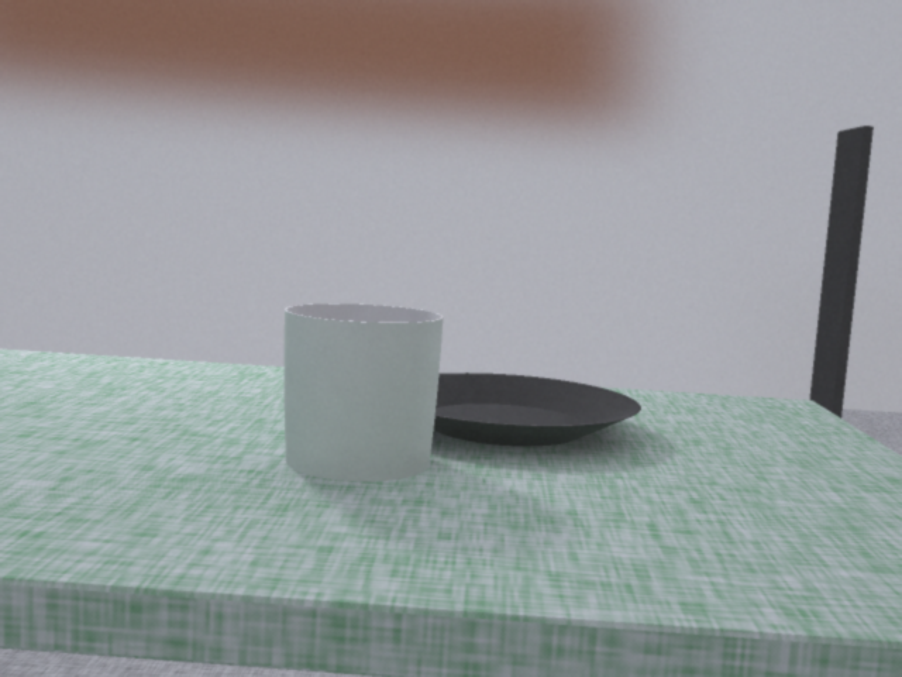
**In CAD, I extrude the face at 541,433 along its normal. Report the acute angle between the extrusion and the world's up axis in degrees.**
30 deg

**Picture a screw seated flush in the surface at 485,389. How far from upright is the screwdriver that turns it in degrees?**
30 deg

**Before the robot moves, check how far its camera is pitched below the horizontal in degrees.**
8 deg

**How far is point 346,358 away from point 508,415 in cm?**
22.1 centimetres

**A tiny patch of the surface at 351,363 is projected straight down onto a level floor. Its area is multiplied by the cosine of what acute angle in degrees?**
89 deg

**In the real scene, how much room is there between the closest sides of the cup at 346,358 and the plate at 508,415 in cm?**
1.0 centimetres

